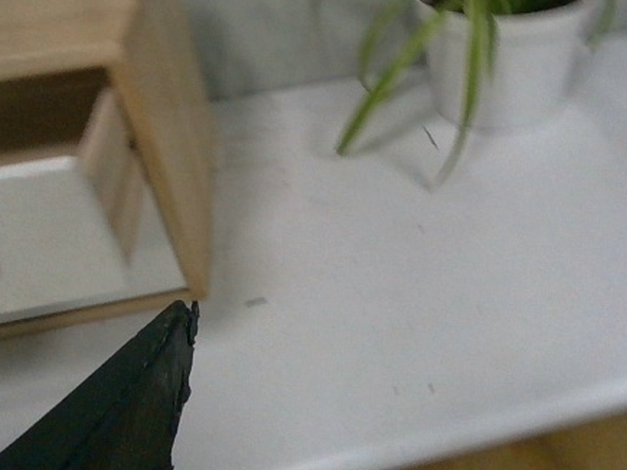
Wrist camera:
Does the drawer at (10, 248) lie closer than 400 mm to the tips of the claw?
=> Yes
